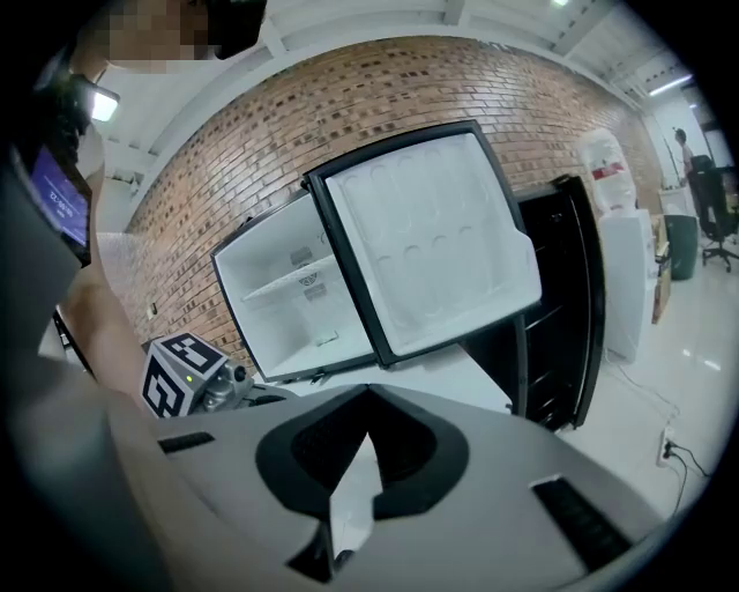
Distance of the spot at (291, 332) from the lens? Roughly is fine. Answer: ~65 centimeters
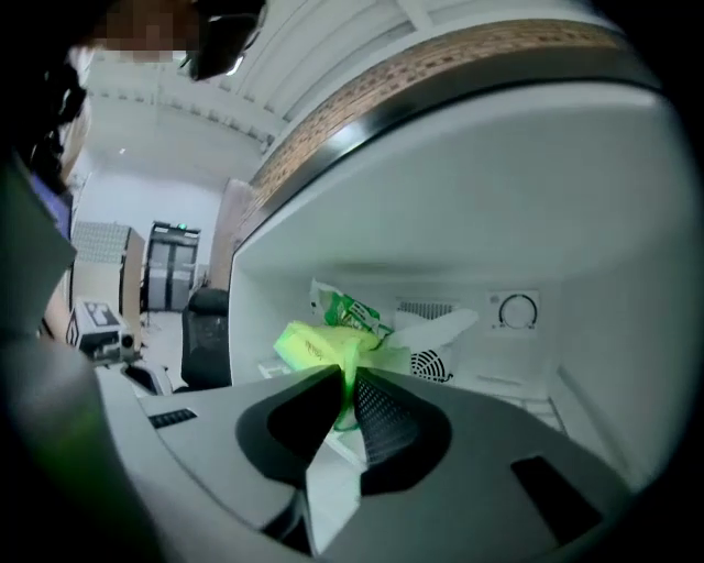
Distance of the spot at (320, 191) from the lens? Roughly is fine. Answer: ~6 centimeters
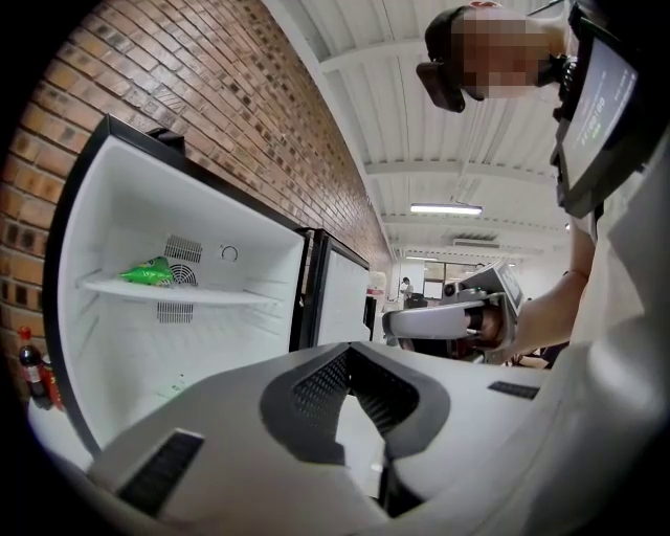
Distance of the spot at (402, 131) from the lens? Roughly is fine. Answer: ~158 centimeters
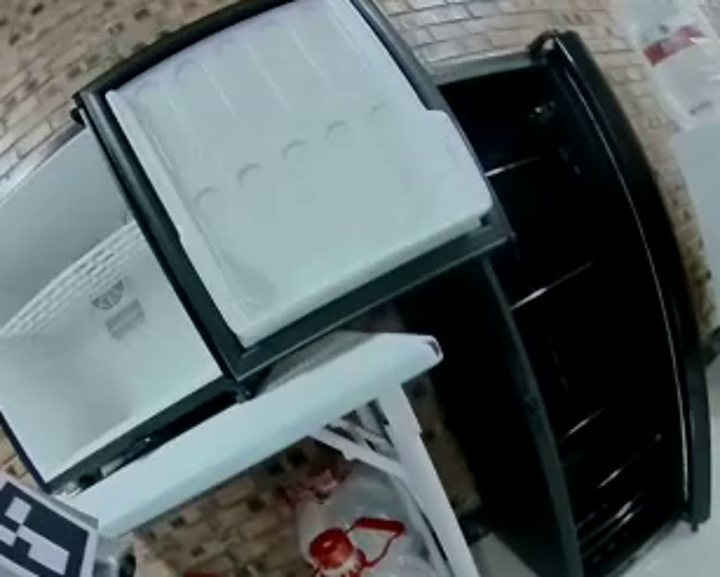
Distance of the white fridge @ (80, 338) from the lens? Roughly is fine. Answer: ~59 centimeters
